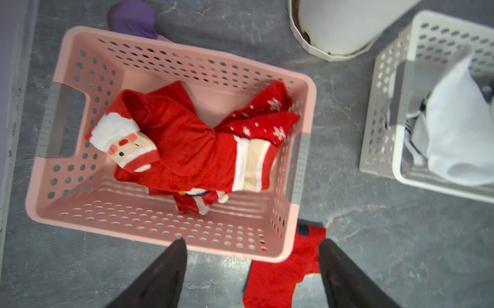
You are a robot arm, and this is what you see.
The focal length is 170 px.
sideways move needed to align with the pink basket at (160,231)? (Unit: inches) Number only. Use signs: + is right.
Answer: -4.2
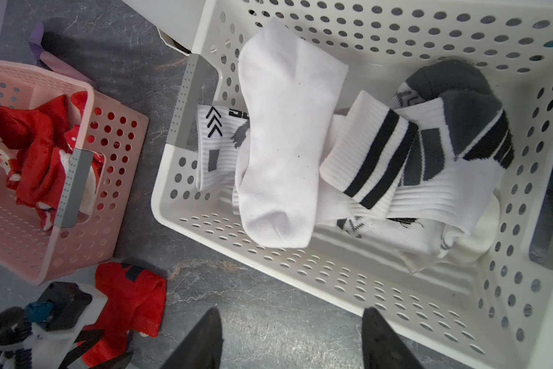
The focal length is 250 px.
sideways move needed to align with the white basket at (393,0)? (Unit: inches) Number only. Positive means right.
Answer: 2.8
